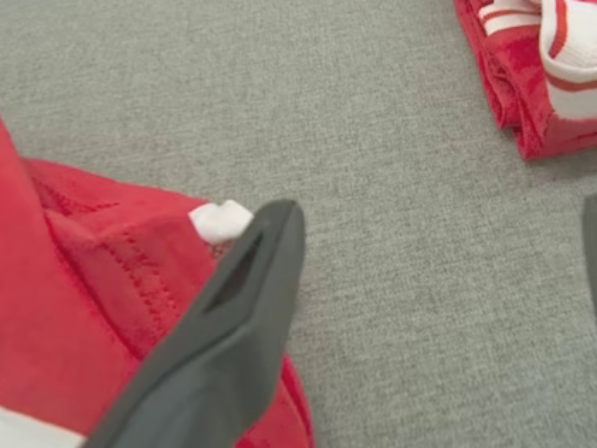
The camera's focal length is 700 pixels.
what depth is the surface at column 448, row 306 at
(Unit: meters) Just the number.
0.185
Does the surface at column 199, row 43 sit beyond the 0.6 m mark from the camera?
No
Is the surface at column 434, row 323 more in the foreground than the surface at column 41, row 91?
Yes
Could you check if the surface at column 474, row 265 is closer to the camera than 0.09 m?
No
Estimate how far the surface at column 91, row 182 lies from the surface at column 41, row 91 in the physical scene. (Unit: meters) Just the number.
0.099
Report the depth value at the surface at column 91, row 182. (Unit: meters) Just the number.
0.216
